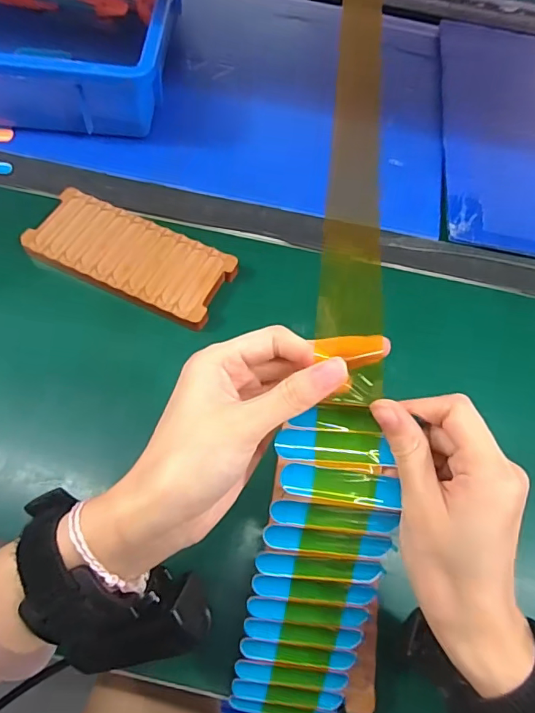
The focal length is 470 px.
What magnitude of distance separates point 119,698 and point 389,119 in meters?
0.678

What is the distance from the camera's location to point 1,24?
22.17 inches

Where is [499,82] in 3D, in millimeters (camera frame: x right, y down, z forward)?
(286, -337, 579)

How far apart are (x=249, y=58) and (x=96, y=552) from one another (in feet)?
1.881

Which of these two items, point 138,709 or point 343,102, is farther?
point 138,709

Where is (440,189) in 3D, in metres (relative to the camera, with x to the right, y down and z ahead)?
(0.179, -0.172, 0.485)

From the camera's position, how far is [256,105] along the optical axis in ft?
1.716

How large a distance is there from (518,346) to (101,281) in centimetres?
35.1

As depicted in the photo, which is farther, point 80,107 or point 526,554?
point 80,107

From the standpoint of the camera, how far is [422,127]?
1.732 feet

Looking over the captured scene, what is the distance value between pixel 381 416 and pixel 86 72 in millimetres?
411

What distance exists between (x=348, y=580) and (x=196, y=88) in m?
0.530

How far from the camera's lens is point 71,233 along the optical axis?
417 mm

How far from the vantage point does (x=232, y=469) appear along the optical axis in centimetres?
19.6

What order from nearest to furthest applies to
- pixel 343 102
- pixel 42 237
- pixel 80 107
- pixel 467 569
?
pixel 467 569, pixel 343 102, pixel 42 237, pixel 80 107

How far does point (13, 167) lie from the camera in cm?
46.3

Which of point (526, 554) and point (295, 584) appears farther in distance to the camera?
point (526, 554)

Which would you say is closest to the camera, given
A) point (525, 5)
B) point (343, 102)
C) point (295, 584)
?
point (295, 584)

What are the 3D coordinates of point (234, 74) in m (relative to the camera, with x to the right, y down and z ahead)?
(-0.039, -0.329, 0.550)

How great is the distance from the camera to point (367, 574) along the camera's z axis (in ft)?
0.769

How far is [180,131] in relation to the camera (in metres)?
0.499

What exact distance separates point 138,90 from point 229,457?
1.314 ft

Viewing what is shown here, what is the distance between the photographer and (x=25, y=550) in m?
0.206
